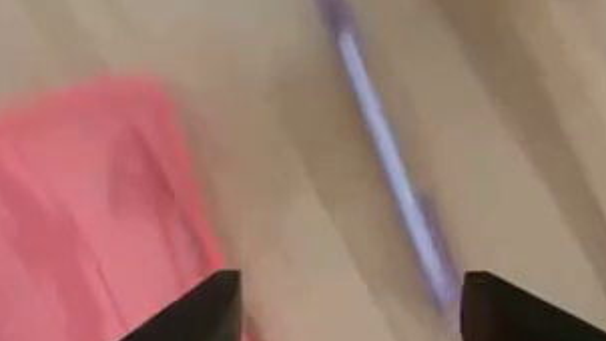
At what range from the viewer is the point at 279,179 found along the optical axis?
239 mm

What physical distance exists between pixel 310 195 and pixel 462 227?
59mm

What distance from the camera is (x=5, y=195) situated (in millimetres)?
235

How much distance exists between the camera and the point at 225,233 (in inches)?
9.49

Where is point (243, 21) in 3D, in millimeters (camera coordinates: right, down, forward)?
(-21, -53, 231)

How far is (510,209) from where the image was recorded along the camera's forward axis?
0.802 ft

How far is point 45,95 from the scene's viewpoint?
23.0cm

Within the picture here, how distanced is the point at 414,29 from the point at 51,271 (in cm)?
16.0

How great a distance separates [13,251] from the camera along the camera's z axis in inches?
9.37

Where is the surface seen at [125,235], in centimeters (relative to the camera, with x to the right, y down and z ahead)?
(-6.6, 2.4, 23.9)

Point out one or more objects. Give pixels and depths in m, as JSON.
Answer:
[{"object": "pinkish pen", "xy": [396, 173], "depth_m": 0.241}]

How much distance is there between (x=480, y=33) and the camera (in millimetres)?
234

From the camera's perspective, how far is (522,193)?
244 millimetres

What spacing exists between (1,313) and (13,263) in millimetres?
20

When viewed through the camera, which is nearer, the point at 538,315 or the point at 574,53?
the point at 538,315

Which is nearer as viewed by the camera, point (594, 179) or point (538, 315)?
point (538, 315)

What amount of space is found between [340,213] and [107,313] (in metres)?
0.096
